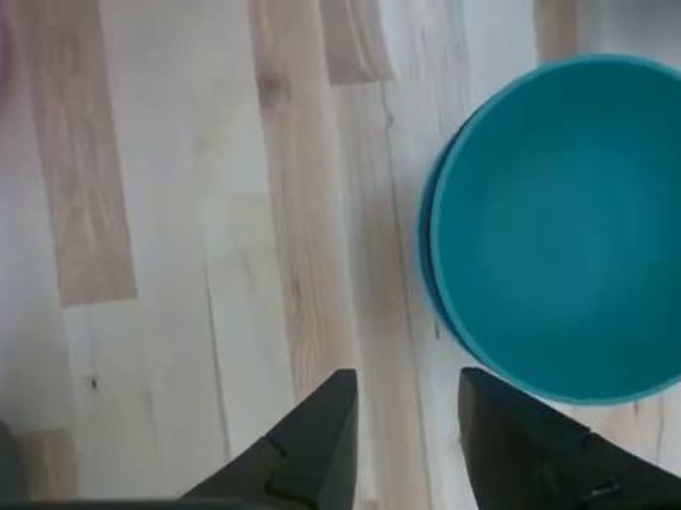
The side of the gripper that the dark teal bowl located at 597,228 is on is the right.
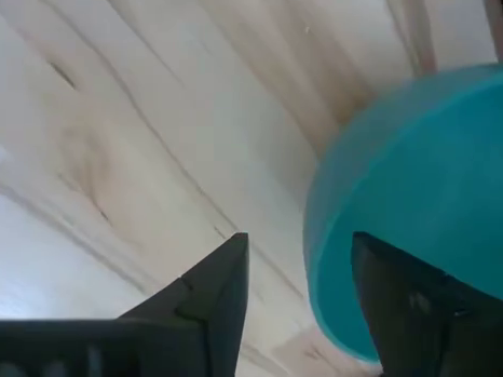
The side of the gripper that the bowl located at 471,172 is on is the right.
